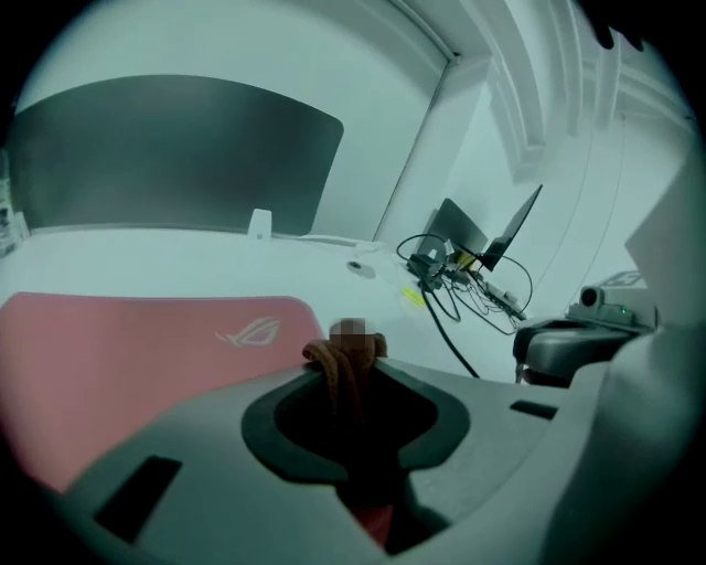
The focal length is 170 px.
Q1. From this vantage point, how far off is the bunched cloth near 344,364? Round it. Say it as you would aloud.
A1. nine centimetres

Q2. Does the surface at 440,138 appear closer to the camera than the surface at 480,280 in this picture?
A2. yes

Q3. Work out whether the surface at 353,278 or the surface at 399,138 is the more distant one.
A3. the surface at 399,138

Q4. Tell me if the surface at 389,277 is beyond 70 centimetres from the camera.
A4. no

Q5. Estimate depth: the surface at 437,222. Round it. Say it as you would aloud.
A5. fifty-five centimetres

